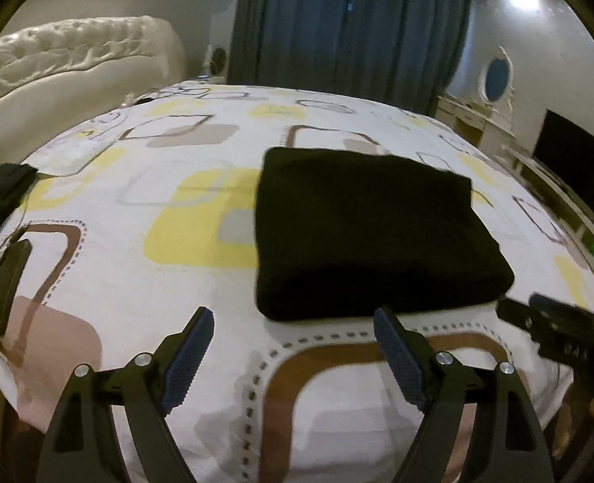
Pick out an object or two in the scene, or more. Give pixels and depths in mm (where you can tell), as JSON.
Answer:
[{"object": "black pants", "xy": [367, 234], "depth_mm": 182}, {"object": "white tufted headboard", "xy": [75, 72]}, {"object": "small black cloth", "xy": [0, 199]}, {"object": "oval mirror", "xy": [498, 80]}, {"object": "dark screen", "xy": [573, 167]}, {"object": "patterned bed sheet", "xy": [174, 290], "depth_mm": 186}]

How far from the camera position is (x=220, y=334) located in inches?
6.40

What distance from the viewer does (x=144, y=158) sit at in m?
0.384

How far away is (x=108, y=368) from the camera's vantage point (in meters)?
0.119

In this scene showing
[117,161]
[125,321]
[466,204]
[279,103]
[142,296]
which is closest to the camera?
[125,321]

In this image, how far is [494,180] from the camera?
24.29 inches

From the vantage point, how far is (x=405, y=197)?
0.761 feet

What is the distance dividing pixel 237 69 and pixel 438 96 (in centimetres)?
257.7

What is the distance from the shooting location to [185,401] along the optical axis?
11.9 cm

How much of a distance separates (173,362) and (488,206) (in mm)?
614

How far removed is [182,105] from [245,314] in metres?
0.941

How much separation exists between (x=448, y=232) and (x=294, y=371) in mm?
193

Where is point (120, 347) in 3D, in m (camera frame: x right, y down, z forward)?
(-0.135, 0.080, 0.136)

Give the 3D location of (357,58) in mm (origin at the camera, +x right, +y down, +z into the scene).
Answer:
(726, -2195, 2234)

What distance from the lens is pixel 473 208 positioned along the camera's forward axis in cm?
40.0

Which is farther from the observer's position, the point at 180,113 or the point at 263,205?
the point at 180,113

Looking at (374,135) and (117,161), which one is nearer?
(117,161)

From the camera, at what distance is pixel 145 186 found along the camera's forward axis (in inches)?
12.09
